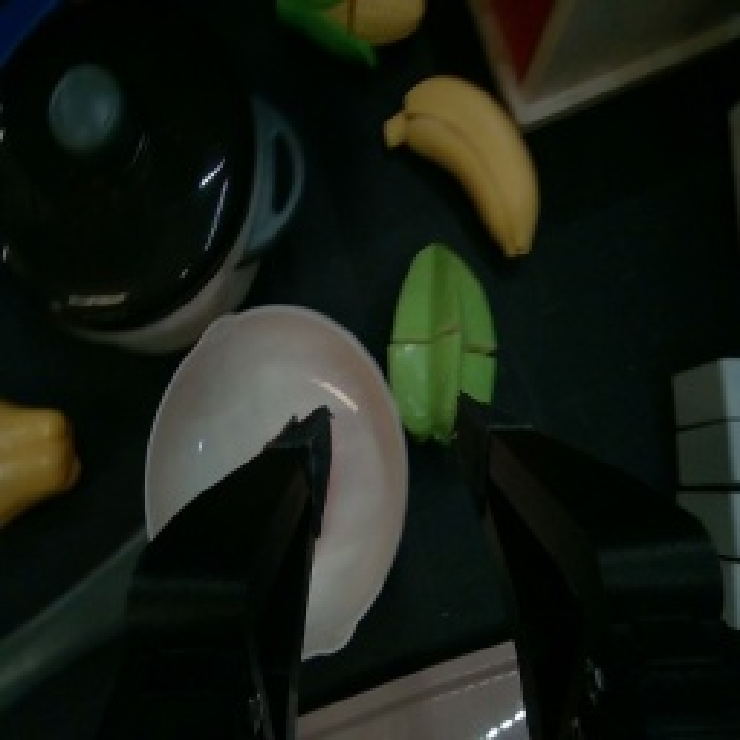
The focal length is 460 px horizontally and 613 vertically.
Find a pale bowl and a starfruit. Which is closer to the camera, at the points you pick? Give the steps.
Pale bowl: pixel (255, 394), depth ≈ 23.0 cm
Starfruit: pixel (446, 339), depth ≈ 20.2 cm
Depths: 20.2 < 23.0
Closer: starfruit
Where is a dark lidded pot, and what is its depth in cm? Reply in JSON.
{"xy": [128, 174], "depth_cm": 17.6}
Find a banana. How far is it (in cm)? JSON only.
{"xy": [478, 160], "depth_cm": 23.3}
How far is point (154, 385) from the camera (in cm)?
24.0
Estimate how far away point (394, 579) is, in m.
0.227
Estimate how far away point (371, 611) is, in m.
0.225
